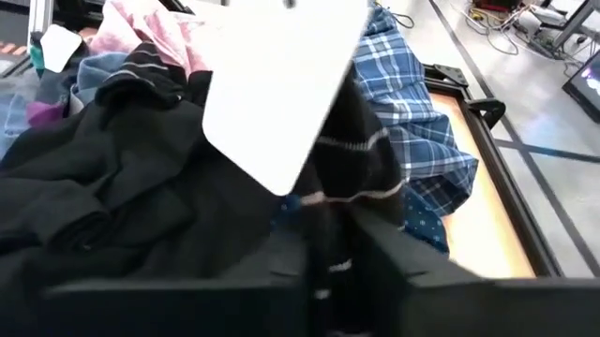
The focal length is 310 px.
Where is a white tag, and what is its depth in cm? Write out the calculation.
Location: (61, 41)
Opposite edges: (44, 65), (68, 30)
Size in the image = √((68 − 44)² + (65 − 30)²) = 42 px
True size ≈ 4.7 cm
Distance from the camera = focal length × true size / size in the image = 310 × 4.7 / 42 = 34.7 cm
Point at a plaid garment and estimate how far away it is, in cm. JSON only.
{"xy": [438, 168], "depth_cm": 33.7}
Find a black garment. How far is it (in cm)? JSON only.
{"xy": [129, 204], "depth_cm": 21.0}
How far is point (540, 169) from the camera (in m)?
1.843
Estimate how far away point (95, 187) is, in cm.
20.5
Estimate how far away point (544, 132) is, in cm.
210.8
